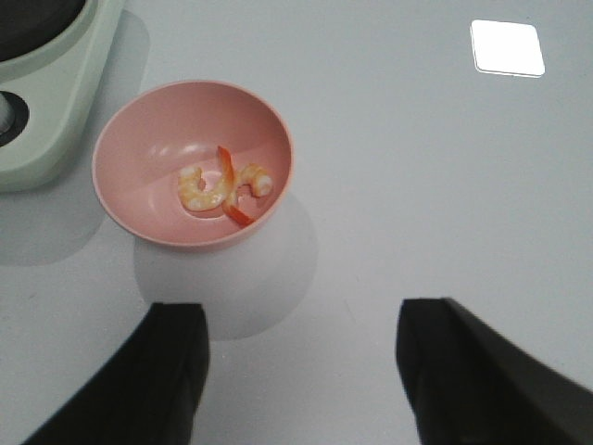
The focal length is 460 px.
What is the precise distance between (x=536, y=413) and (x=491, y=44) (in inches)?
18.59

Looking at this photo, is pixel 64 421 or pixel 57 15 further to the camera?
pixel 57 15

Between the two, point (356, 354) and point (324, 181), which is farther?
point (324, 181)

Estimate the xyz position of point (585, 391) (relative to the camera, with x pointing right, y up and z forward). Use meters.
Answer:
(0.047, -0.029, 0.074)

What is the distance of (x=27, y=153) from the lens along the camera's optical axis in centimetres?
30.4

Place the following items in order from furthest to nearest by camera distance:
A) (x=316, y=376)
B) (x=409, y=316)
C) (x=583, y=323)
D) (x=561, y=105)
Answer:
(x=561, y=105)
(x=583, y=323)
(x=316, y=376)
(x=409, y=316)

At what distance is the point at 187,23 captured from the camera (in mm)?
452

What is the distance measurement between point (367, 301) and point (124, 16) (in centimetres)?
35.8

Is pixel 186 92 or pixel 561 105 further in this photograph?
pixel 561 105

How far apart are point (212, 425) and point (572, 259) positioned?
0.293 meters

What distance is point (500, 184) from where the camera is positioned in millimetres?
386

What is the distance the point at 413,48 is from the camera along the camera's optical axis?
455 mm

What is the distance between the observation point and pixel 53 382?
297 millimetres

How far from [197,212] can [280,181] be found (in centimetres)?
6.9

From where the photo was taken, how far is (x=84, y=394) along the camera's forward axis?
0.077 m

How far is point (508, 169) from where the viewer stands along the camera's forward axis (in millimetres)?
394

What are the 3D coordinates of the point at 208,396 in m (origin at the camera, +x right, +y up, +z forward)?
(-0.055, -0.120, 0.298)

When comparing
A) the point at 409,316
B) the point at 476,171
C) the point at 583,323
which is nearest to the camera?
the point at 409,316

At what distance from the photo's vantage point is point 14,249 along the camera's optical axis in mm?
336

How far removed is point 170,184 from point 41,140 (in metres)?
0.090

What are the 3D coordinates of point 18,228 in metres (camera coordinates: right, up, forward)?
(-0.205, -0.012, 0.343)

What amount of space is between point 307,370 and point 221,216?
126 millimetres

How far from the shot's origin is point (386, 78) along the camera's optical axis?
0.434m
